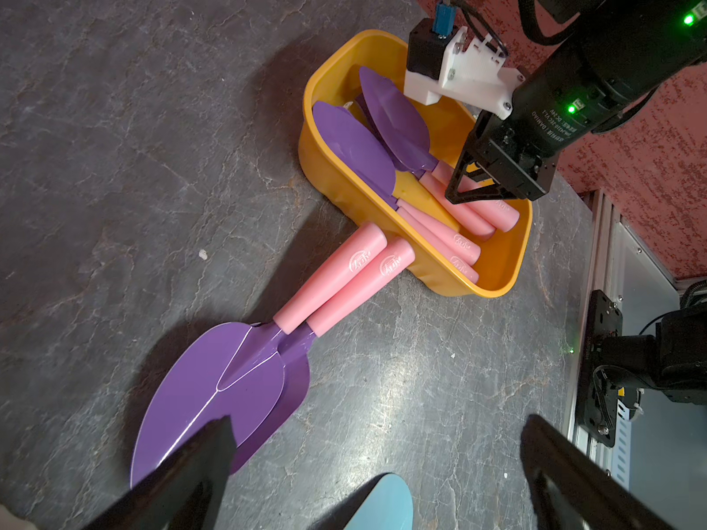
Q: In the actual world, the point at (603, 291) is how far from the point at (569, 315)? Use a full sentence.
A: The Euclidean distance from the point at (603, 291) to the point at (569, 315) measures 0.114 m.
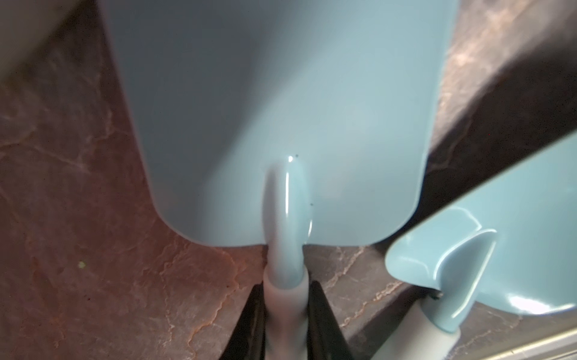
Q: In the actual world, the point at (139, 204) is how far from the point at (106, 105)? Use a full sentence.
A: The Euclidean distance from the point at (139, 204) to the point at (106, 105) measures 0.040 m.
